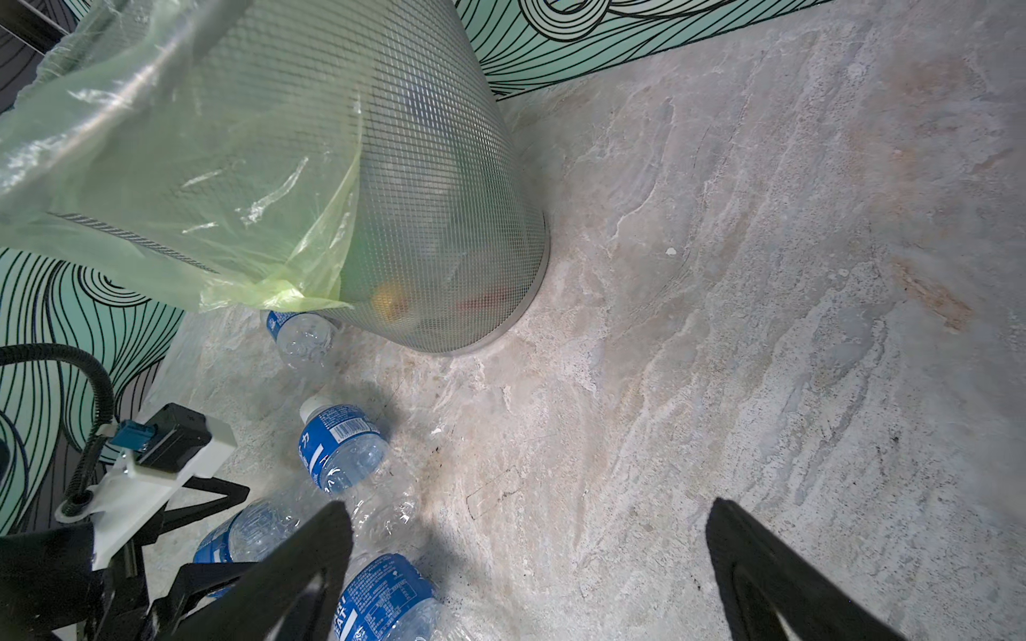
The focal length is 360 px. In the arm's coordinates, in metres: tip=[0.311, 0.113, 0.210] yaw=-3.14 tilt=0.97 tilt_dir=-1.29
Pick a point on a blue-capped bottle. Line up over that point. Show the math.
Blue-capped bottle: at (354, 468)
Going straight down, the gripper lands at: (626, 509)
Error right in the image ≈ -0.226 m
Error up in the image ≈ 0.030 m
Image right, in the arm's axes = (cos(yaw), sin(yaw)) = (cos(-3.14), sin(-3.14)) = (-1.000, -0.002)
Image up, in the arm's axes = (-sin(yaw), cos(yaw)) = (0.002, -1.000)
Move = error right × image right + error up × image up = -0.226 × (-1.000, -0.002) + 0.030 × (0.002, -1.000) = (0.226, -0.030) m
Target = tip + move = (0.311, 0.113) + (0.226, -0.030) = (0.537, 0.083) m
Distance to move = √(0.226² + (-0.030)²) = 0.228 m
Already lined up (within 0.02 m)? 0.228 ≥ 0.02, so no
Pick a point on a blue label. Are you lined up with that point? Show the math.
Blue label: at (343, 421)
Going straight down, the gripper lands at: (626, 509)
Error right in the image ≈ -0.242 m
Error up in the image ≈ 0.068 m
Image right, in the arm's axes = (cos(yaw), sin(yaw)) = (cos(-3.14), sin(-3.14)) = (-1.000, -0.002)
Image up, in the arm's axes = (-sin(yaw), cos(yaw)) = (0.002, -1.000)
Move = error right × image right + error up × image up = -0.242 × (-1.000, -0.002) + 0.068 × (0.002, -1.000) = (0.242, -0.068) m
Target = tip + move = (0.311, 0.113) + (0.242, -0.068) = (0.553, 0.045) m
Distance to move = √(0.242² + (-0.068)²) = 0.251 m
Lined up (within 0.02 m)? 0.251 ≥ 0.02, so no
